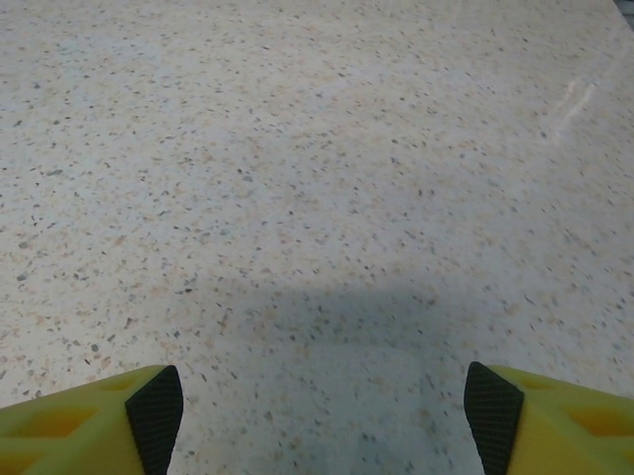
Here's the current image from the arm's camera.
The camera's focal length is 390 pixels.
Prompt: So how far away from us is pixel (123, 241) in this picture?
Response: 18.6 centimetres

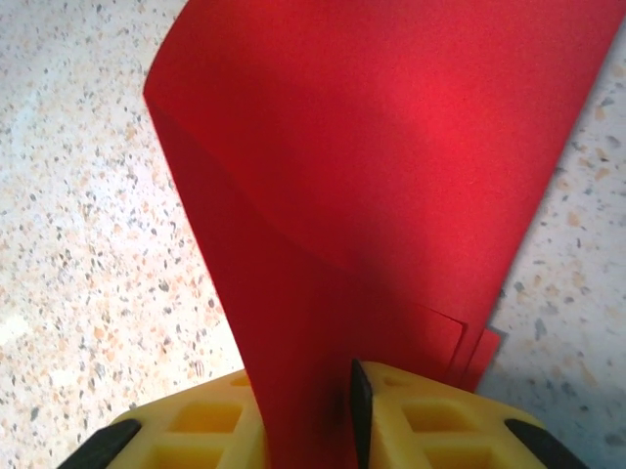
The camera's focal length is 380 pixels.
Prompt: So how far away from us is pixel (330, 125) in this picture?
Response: 11.4 centimetres

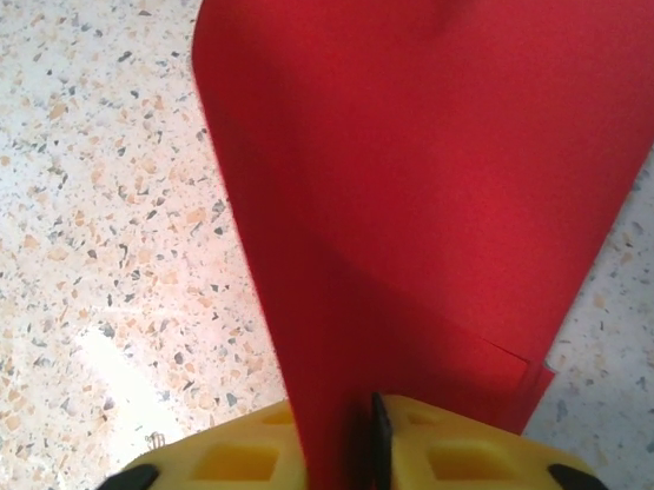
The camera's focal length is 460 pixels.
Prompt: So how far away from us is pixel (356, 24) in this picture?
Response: 12.0 centimetres

